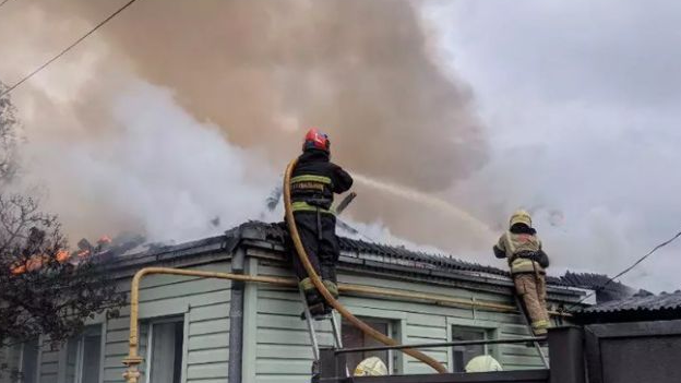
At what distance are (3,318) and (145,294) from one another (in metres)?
1.76

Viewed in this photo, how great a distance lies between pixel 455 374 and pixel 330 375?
0.68 m

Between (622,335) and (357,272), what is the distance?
235 inches

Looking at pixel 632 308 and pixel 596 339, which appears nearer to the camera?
pixel 596 339

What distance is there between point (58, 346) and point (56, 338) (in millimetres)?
739

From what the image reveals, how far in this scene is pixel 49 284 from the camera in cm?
865

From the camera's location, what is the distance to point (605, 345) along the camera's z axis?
2.56 meters

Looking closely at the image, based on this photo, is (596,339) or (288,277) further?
(288,277)

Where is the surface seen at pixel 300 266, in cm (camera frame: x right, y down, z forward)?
(-42, 79, 738)

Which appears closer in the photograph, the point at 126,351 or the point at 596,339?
the point at 596,339

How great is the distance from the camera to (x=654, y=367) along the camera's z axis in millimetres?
2440

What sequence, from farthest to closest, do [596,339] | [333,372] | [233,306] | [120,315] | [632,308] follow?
[632,308]
[120,315]
[233,306]
[333,372]
[596,339]

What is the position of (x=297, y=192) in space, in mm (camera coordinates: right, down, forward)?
(-473, 14, 7761)

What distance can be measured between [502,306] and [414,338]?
1881mm

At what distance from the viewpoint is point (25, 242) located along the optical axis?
8.89 m

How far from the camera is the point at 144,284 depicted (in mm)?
8287

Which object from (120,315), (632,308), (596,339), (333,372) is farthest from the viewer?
(632,308)

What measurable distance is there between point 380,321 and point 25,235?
4615 mm

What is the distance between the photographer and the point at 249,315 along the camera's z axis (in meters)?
7.22

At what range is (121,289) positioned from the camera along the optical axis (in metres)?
8.61

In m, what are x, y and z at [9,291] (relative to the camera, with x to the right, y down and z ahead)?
(-3.96, 1.20, 8.48)

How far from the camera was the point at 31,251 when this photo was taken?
8.64 meters

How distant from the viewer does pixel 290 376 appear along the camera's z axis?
744 centimetres
